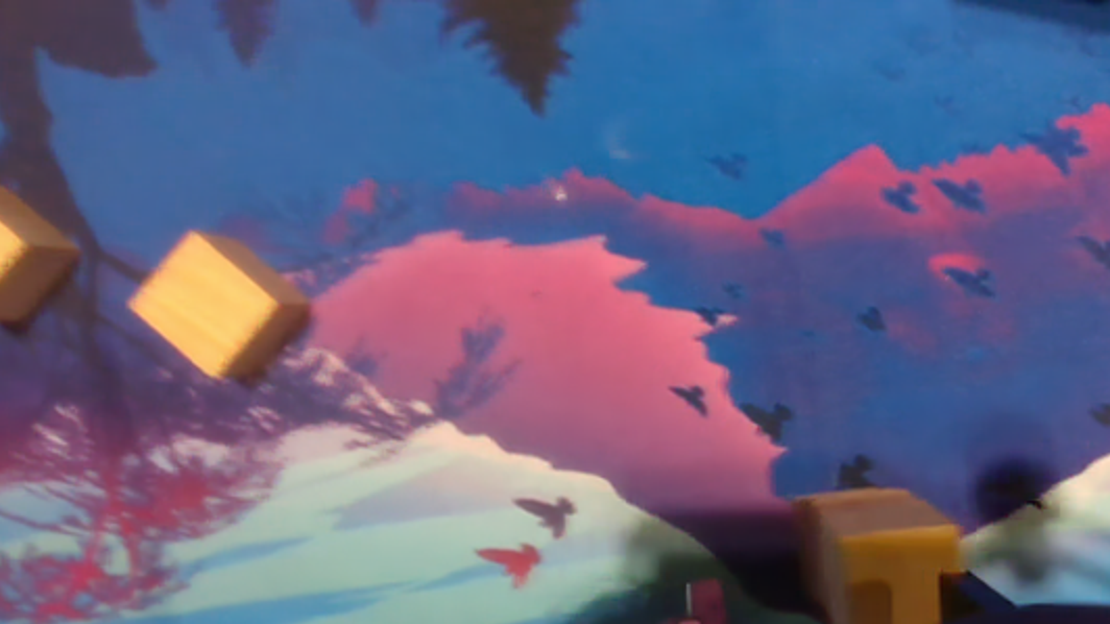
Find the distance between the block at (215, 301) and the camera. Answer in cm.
Along the camera's viewing axis, the block at (215, 301) is 27.0 cm out.
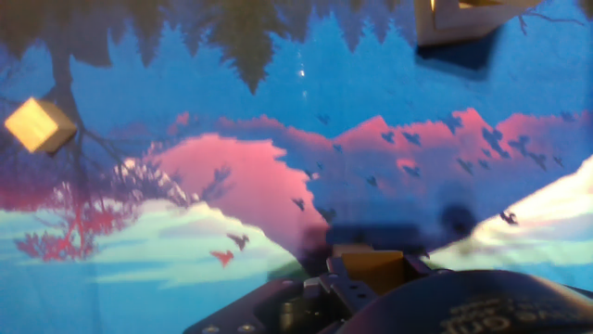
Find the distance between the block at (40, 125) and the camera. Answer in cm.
Along the camera's viewing axis, the block at (40, 125) is 32.3 cm out.
